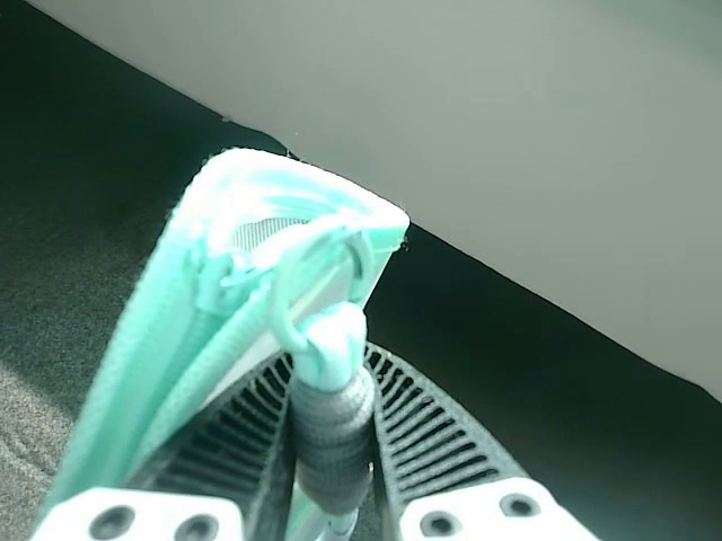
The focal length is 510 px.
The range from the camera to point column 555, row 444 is 31.0 centimeters.
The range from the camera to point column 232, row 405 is 10.0 centimeters.
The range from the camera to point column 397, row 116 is 36.4 centimeters.
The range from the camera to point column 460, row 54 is 30.9 centimeters.
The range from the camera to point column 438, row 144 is 36.1 centimeters.
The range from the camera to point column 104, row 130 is 37.8 centimeters.
